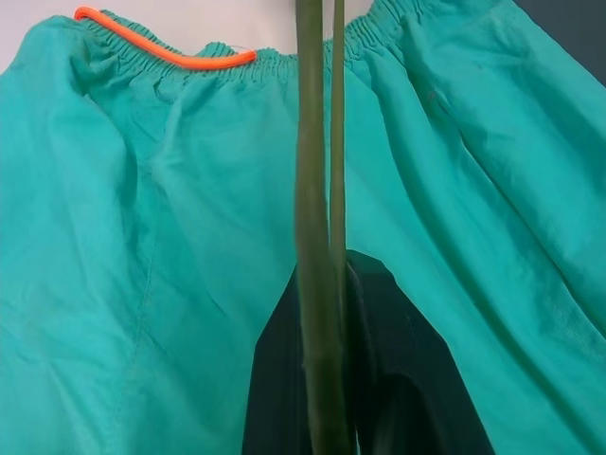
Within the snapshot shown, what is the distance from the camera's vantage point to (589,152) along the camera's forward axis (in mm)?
144

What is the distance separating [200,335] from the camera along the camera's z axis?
6.26 inches

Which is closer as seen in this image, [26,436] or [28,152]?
[26,436]

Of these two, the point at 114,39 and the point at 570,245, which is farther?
the point at 114,39

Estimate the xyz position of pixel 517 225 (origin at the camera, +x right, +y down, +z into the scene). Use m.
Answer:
(0.090, -0.001, 0.156)

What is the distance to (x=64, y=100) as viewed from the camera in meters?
0.194

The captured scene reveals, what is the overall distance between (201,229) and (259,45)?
0.140 m

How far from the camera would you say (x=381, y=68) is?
0.629 ft

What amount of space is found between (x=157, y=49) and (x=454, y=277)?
0.660 ft

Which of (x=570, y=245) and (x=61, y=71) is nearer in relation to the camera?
(x=570, y=245)

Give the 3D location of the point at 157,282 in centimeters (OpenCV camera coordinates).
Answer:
(-6.5, 2.4, 16.8)

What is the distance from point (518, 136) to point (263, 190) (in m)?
0.112

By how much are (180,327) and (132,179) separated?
8.3 cm

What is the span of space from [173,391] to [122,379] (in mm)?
21

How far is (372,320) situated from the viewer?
68 millimetres

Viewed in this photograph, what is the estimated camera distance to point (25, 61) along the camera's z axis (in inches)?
8.47

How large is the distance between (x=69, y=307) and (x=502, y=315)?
0.599 ft

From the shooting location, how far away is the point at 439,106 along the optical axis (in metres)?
0.176

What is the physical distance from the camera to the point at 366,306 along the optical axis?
0.230ft

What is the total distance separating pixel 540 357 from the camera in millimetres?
139

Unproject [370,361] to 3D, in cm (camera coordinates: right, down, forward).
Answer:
(1.2, 2.3, 6.4)
